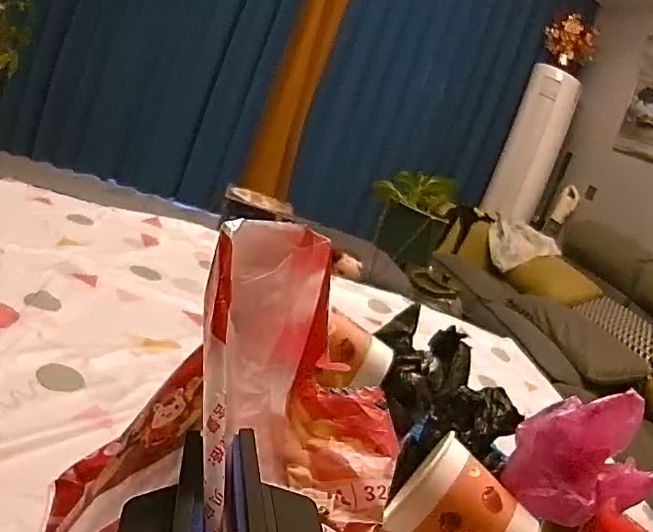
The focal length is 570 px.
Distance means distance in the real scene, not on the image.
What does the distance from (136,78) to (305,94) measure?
986 mm

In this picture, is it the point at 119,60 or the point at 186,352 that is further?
the point at 119,60

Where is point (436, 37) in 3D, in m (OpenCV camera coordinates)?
(0.732, -1.420, 3.291)

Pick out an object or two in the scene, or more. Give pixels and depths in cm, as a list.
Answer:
- red-and-white plastic bag [273, 314]: 13.7 cm

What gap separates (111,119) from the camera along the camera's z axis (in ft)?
9.93

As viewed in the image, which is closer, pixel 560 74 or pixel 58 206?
pixel 58 206

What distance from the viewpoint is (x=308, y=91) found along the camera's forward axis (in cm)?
323.3

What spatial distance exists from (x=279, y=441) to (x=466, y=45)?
363.8 cm

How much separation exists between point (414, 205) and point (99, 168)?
2241mm

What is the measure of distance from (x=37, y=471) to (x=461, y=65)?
140.94 inches

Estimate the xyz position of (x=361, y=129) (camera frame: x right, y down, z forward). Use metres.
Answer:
(0.227, -0.827, 3.376)

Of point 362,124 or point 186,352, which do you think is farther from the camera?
point 362,124

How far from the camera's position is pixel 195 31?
2985 millimetres

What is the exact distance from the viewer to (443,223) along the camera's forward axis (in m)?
1.56

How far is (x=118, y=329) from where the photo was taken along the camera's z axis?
405 millimetres

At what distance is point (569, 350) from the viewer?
1.97m

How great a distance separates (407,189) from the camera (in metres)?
1.66

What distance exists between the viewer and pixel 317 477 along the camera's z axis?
0.15 m
